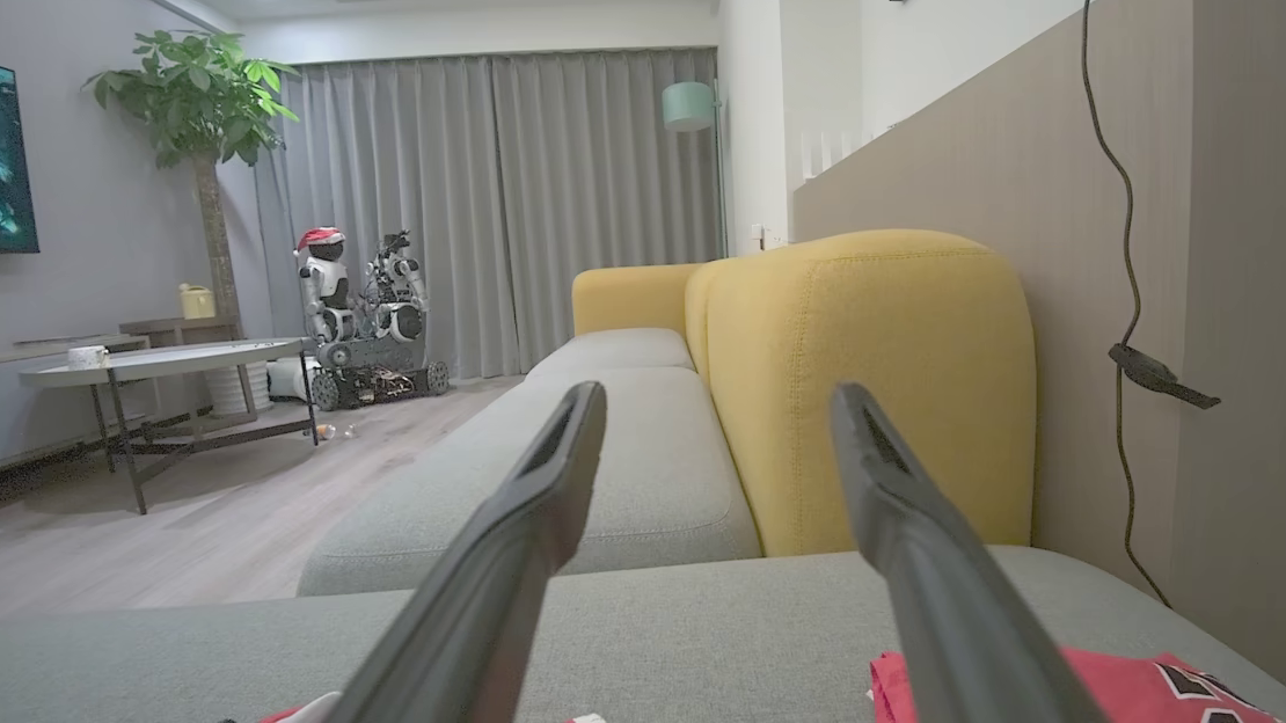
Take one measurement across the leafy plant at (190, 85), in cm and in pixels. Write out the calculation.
True size ~ 60.5 cm
Endpoints: (189, 30), (192, 157)
Apparent size = sqrt((192 - 189)**2 + (157 - 30)**2) = 127 px
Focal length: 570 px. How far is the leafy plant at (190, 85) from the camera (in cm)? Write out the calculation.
Depth = focal length * true size / apparent size = 570 * 60.5 / 127 = 271.5 cm
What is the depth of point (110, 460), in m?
2.096
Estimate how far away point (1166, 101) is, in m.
0.479
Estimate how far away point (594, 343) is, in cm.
242.3
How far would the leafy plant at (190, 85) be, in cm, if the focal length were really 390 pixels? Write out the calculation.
Depth = focal length * true size / apparent size = 390 * 60.5 / 127 = 185.8 cm
